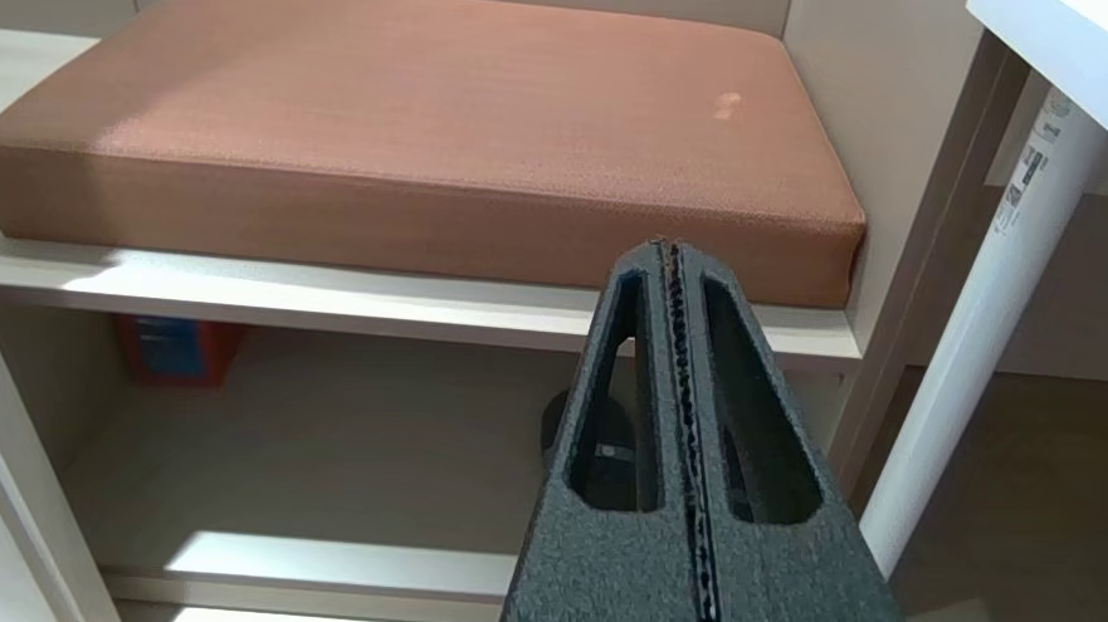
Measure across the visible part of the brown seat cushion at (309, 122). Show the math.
Physical span: about 65.8 cm
Edge pixels: (23, 97), (840, 169)
Apparent span = sqrt((840 - 23)^2 + (169 - 97)^2) = 820 px
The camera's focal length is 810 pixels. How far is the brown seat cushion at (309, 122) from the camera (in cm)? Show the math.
Depth = focal length * physical span / apparent span = 810 * 65.8 / 820 = 65.0 cm
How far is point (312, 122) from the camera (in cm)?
64.0
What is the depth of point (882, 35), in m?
0.631
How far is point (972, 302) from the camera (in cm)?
51.1
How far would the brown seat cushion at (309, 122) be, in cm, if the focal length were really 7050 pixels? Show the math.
Depth = focal length * physical span / apparent span = 7050 * 65.8 / 820 = 565.7 cm
